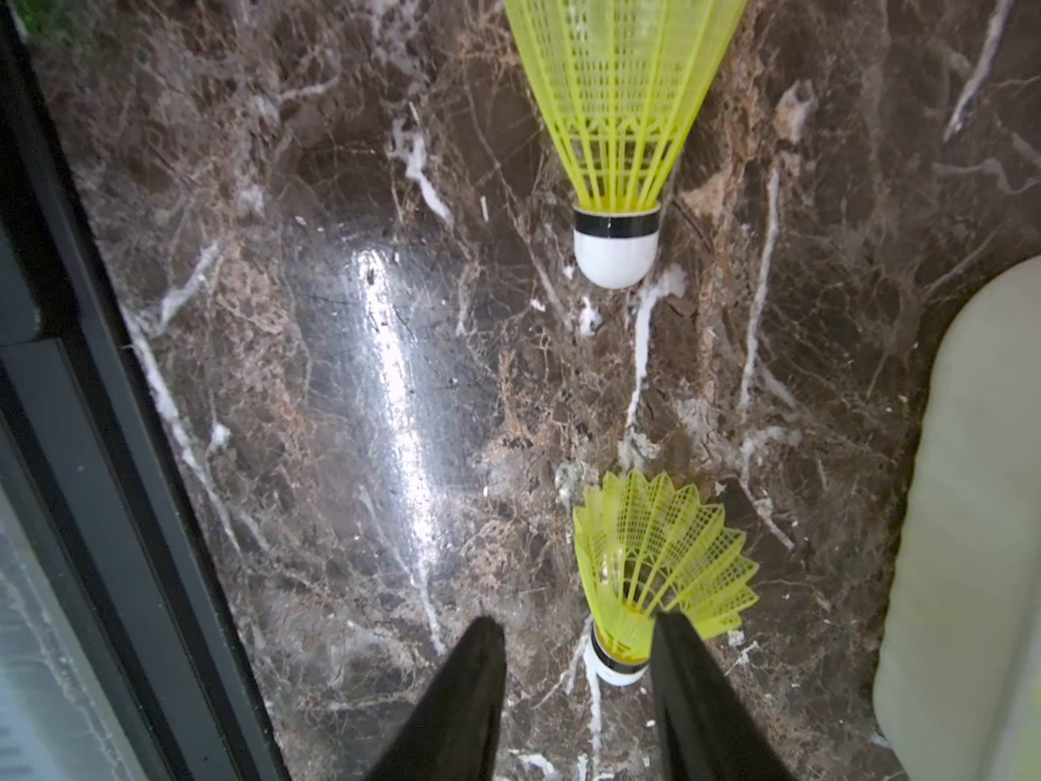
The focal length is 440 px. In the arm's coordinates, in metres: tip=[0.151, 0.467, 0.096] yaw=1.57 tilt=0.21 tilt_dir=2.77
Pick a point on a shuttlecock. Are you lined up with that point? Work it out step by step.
Shuttlecock: at (622, 60)
Where the gripper would land: (565, 466)
Offset right in the image: about 0.010 m
Offset up in the image: about 0.114 m
Image right, in the arm's axes = (cos(yaw), sin(yaw)) = (cos(1.57), sin(1.57)) = (0.001, 1.000)
Image up, in the arm's axes = (-sin(yaw), cos(yaw)) = (-1.000, 0.001)
Move = offset right * image right + offset up * image up = 0.010 * (0.001, 1.000) + 0.114 * (-1.000, 0.001) = (-0.114, 0.010) m
Target = tip + move = (0.151, 0.467) + (-0.114, 0.010) = (0.037, 0.477) m
Length of the move = sqrt((-0.114)^2 + 0.010^2) = 0.114 m
Lined up (within 0.02 m)? 0.114 >= 0.02, so no
